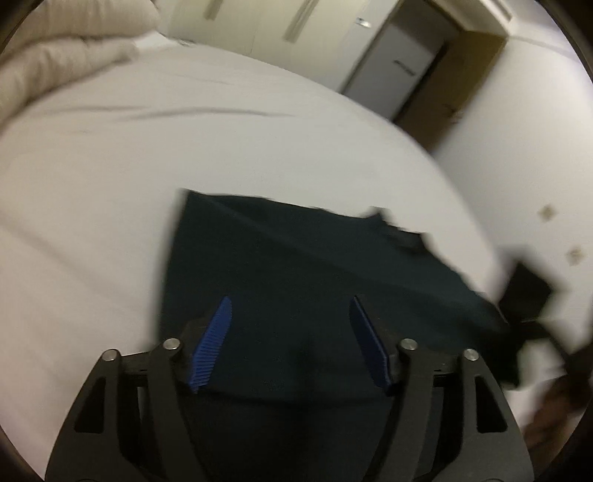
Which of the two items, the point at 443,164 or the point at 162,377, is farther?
the point at 443,164

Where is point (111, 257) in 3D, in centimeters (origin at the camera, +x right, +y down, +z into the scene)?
(-16.2, 1.5, 15.9)

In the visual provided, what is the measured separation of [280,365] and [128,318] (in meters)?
0.128

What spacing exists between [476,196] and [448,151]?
67.5 centimetres

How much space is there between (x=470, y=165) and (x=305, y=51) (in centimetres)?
184.8

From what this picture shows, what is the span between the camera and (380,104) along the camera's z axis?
2.899 m

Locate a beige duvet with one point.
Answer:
[55,62]

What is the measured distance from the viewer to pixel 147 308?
15.3 cm

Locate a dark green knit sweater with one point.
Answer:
[296, 267]

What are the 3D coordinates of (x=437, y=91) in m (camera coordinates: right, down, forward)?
(1.742, -1.779, 1.853)

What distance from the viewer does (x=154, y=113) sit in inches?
11.96

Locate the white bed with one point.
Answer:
(111, 167)

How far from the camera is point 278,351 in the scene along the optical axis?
169 millimetres

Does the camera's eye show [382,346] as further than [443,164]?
No

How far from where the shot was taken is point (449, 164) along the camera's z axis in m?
1.751

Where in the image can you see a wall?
[537,148]

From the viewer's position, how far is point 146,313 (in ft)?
0.493

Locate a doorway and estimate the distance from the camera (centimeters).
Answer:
(403,66), 244.2 centimeters

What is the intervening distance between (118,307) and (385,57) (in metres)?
3.861

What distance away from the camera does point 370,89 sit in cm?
270.5

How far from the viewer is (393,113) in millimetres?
3023

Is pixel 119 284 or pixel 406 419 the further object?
pixel 119 284
